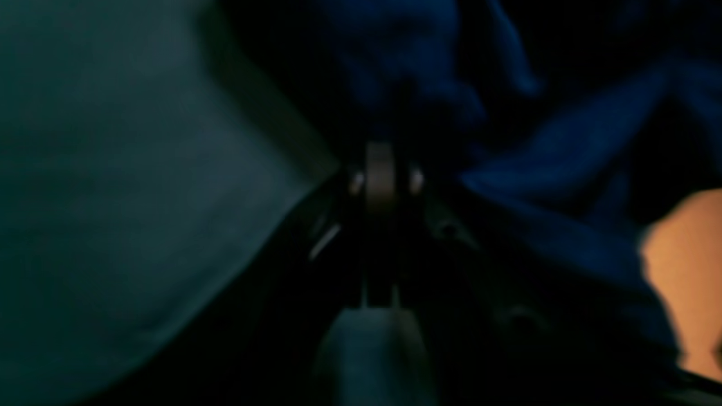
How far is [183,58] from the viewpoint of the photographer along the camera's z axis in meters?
0.142

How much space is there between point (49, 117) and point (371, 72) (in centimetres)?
10.8

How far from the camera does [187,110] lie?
0.140m

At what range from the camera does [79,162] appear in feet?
0.423

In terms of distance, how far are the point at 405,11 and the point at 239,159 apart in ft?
0.262

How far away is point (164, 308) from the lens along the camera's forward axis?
0.130 meters

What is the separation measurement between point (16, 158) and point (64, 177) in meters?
0.015

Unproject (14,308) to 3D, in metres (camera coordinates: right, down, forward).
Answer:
(-0.106, 0.032, 0.119)

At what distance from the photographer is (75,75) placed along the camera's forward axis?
0.132 meters

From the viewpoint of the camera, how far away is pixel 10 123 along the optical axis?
0.411 feet

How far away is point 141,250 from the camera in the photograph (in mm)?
131

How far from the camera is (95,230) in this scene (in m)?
0.128

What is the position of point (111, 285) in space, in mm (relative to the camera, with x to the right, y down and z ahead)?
(-81, 27, 127)

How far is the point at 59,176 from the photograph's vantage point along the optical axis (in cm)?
12.7

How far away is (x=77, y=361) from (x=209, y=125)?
0.088m

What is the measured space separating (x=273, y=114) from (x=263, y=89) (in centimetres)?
1.0

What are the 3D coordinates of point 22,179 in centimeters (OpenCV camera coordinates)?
(-10.7, -0.7, 12.4)
